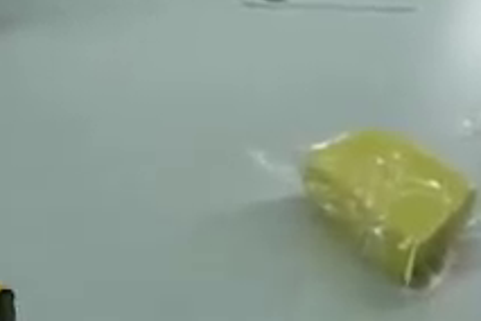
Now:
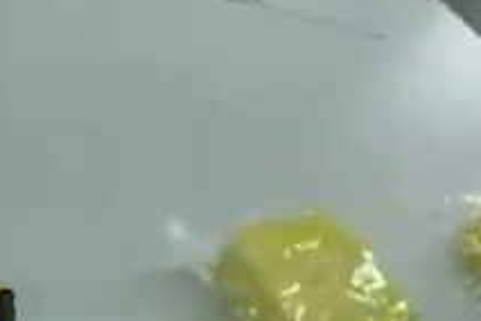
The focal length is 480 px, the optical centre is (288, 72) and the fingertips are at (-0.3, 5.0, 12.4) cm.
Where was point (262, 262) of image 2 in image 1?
[335, 170]
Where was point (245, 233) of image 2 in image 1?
[317, 155]
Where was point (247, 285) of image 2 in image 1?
[325, 185]
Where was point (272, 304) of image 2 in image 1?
[346, 193]
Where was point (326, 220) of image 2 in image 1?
[379, 134]
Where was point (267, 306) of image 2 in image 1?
[343, 195]
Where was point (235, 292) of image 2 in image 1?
[317, 190]
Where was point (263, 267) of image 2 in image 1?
[336, 173]
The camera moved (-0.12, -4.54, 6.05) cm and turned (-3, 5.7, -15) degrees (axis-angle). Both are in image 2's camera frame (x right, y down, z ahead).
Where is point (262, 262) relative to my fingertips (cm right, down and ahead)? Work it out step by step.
Same point in image 1: (335, 170)
Lens distortion: too large to triangulate
Estimated depth ≈ 21.2 cm
Right of the camera ≈ -1.2 cm
Down from the camera ≈ 8.9 cm
Offset = (right, down, depth) − fingertips = (-1.2, 8.9, 21.2) − (-0.3, 5.0, 12.4) = (-0.9, 3.9, 8.8) cm
Is that point where the fingertips would close? no
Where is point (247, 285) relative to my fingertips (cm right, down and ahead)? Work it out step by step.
Same point in image 1: (325, 185)
Lens distortion: too large to triangulate
Estimated depth ≈ 21.2 cm
Right of the camera ≈ -2.0 cm
Down from the camera ≈ 10.2 cm
Offset = (right, down, depth) − fingertips = (-2.0, 10.2, 21.2) − (-0.3, 5.0, 12.4) = (-1.7, 5.2, 8.8) cm
Is that point where the fingertips would close? no
